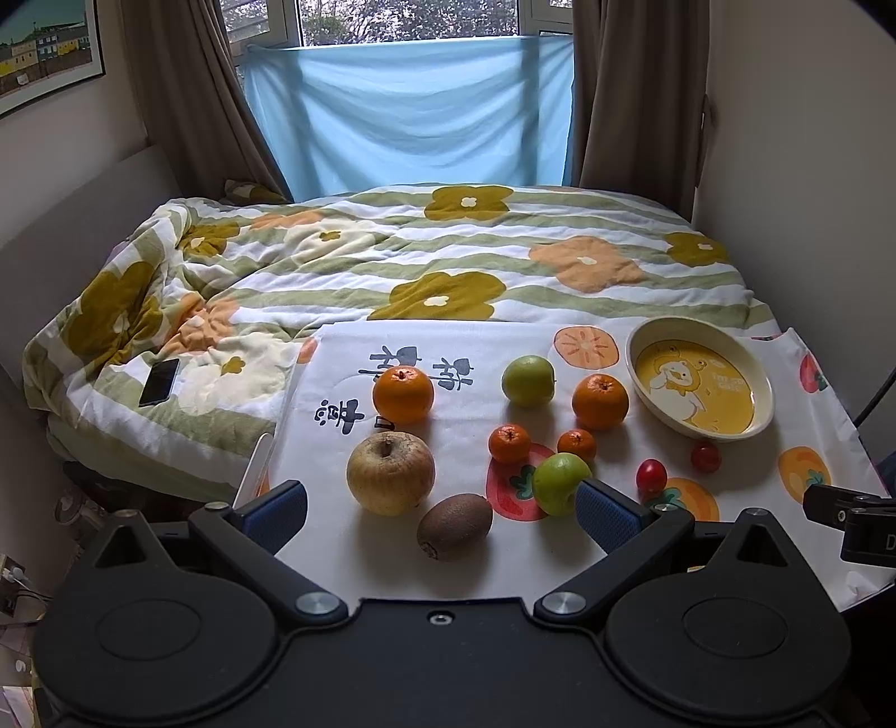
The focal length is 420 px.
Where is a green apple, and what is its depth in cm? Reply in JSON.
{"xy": [560, 482], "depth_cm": 31.5}
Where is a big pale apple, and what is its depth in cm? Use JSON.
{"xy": [390, 474], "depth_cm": 31.2}
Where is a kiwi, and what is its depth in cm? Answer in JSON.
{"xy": [454, 525], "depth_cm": 30.5}
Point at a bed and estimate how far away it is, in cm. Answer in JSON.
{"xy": [448, 263], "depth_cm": 97.6}
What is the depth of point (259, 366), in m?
0.77
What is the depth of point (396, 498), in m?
0.32
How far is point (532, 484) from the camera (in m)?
0.34
